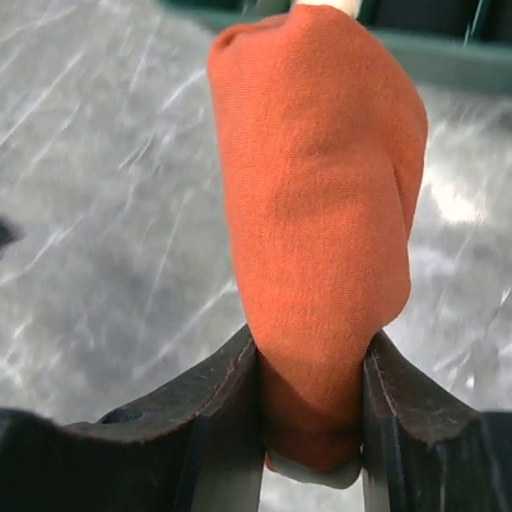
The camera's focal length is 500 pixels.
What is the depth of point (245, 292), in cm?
11.4
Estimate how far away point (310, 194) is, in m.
0.10
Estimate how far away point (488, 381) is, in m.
0.30
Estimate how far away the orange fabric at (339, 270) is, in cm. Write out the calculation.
Physical size ≈ 9.3 cm
Endpoints: (306, 7), (360, 433)
Apparent size = √((360 − 306)² + (433 − 7)²) = 429 px
Depth = focal length × physical size ÷ apparent size = 500 × 9.3 ÷ 429 = 10.8 cm
